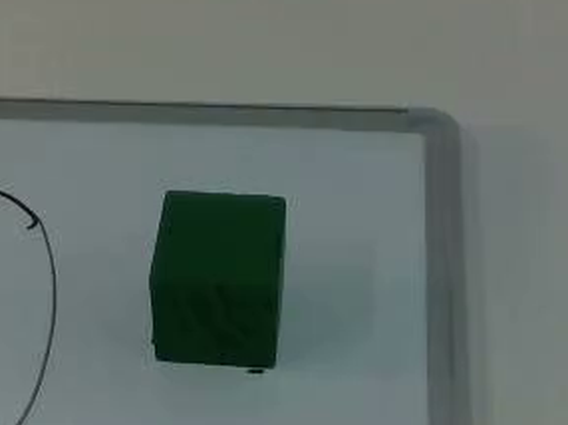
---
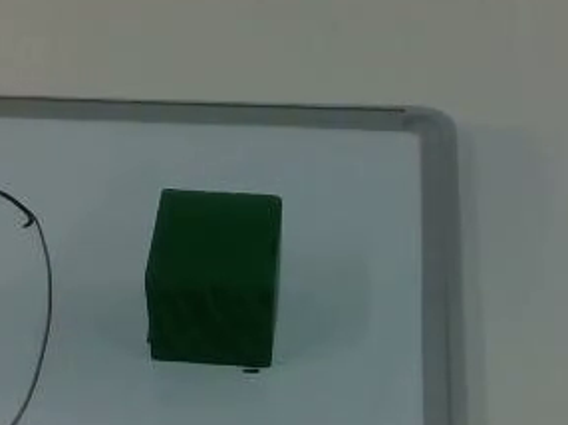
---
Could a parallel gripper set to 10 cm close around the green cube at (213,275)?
yes
